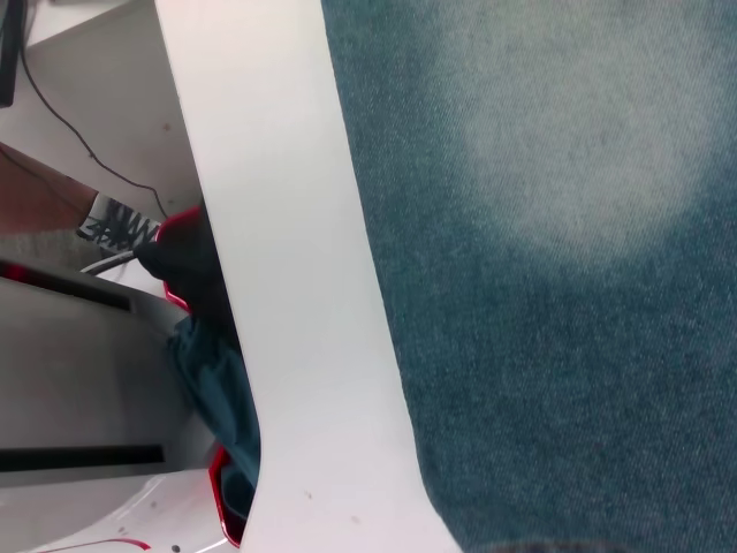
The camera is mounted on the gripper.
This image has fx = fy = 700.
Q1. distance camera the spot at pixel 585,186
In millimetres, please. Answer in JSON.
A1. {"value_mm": 243}

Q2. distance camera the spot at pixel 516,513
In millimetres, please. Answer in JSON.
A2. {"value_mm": 231}

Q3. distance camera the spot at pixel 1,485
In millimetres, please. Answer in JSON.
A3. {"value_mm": 453}

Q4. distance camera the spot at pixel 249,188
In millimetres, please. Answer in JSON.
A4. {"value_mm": 280}

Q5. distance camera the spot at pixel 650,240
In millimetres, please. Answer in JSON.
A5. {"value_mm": 232}

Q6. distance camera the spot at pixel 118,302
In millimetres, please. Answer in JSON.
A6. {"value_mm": 665}

